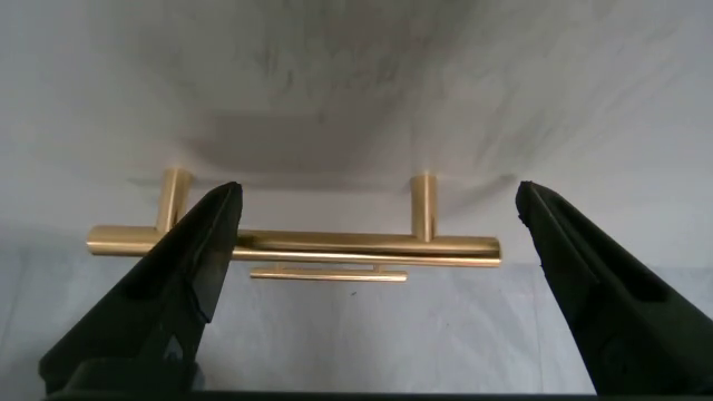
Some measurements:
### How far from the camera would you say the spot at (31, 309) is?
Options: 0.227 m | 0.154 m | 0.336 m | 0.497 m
0.497 m

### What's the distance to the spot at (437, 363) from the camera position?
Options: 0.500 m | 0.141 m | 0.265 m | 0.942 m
0.500 m

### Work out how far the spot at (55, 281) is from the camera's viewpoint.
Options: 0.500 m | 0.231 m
0.500 m

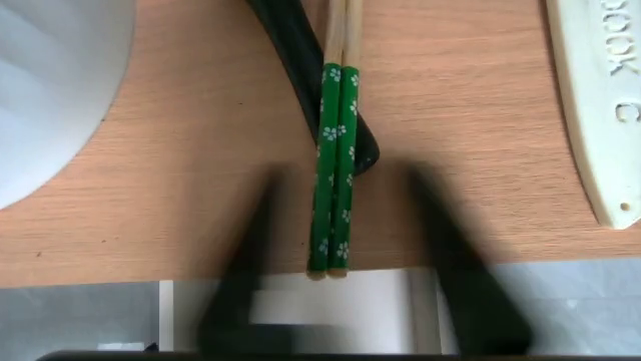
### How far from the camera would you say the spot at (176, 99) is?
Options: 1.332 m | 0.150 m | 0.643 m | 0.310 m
0.150 m

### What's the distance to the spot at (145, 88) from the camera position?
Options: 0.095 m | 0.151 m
0.151 m

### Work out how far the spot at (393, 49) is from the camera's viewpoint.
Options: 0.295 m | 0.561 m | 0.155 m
0.155 m

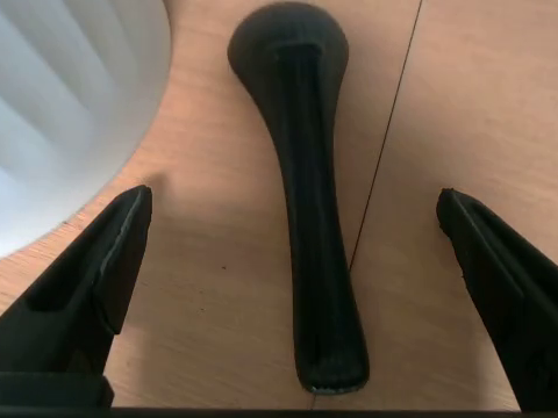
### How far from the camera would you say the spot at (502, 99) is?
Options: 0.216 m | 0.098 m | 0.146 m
0.146 m

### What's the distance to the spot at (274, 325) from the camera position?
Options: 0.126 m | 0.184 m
0.126 m

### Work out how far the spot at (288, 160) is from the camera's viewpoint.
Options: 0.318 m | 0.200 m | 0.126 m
0.126 m

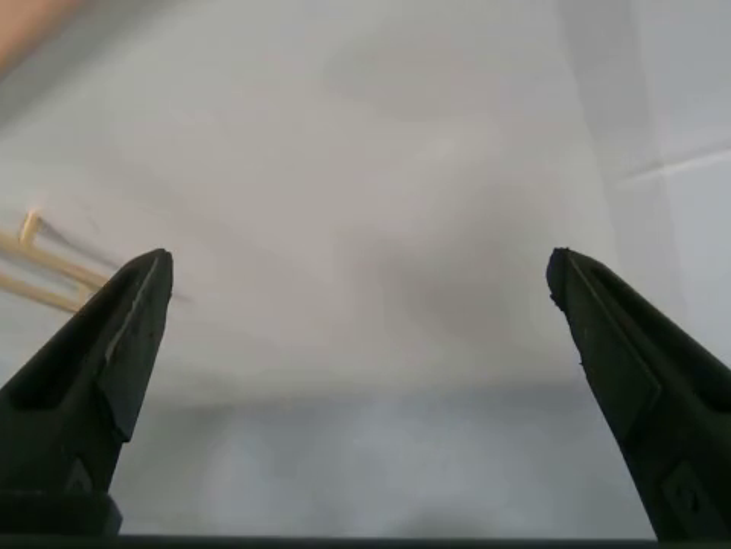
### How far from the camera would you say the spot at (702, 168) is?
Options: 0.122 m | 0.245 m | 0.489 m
0.245 m

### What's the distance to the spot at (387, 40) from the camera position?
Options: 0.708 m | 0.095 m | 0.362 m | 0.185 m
0.185 m

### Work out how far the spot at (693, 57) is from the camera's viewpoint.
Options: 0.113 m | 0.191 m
0.191 m

